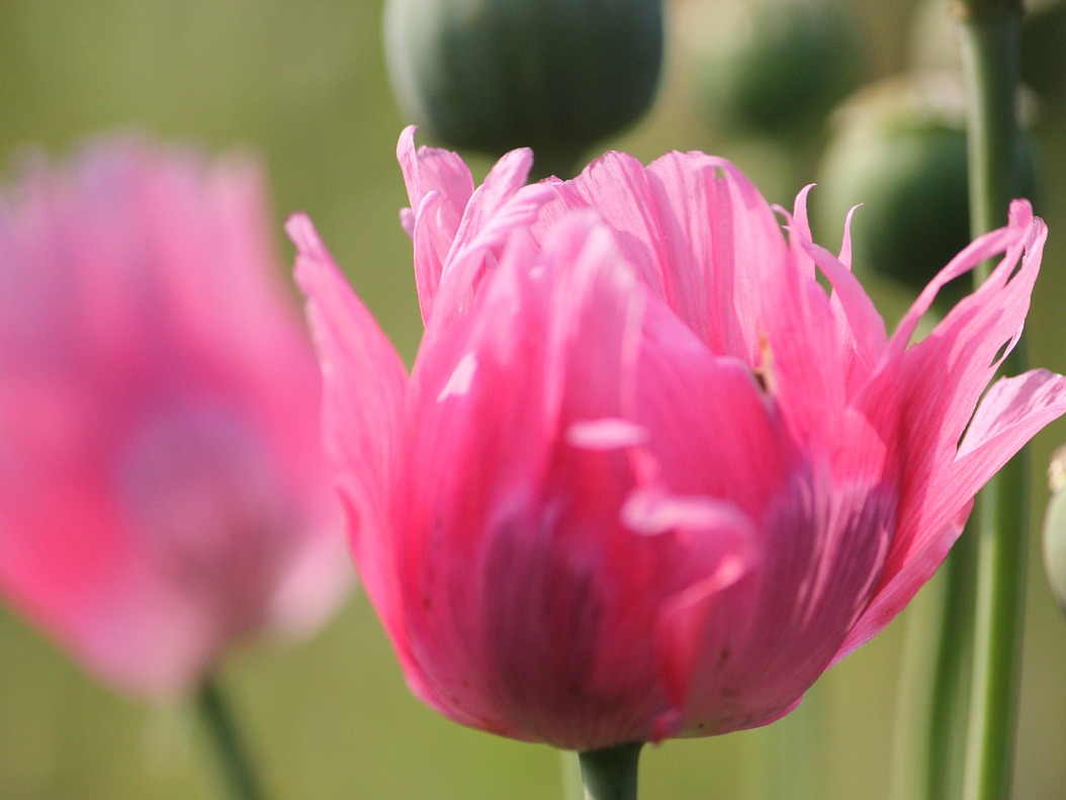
Which one is more in the foreground, the fringed pink petal at x=356, y=409 or the green poppy seed pod at x=902, y=179?
fringed pink petal
please estimate depth for the pink poppy flower at x=651, y=446
(Unit: inches) Just the number.
9.1
Need depth of pixel x=774, y=631 from the camera. (Unit: inches) Just the number.
9.3
Checking: how far is pixel x=165, y=354 from my camera right now in inches? Just the number.
15.8
So how far away from us is pixel x=16, y=477 in this picture in inches? Just the number.
14.9
From where this photo was taken, how far away is pixel x=217, y=220 in inches? Just the number.
16.1
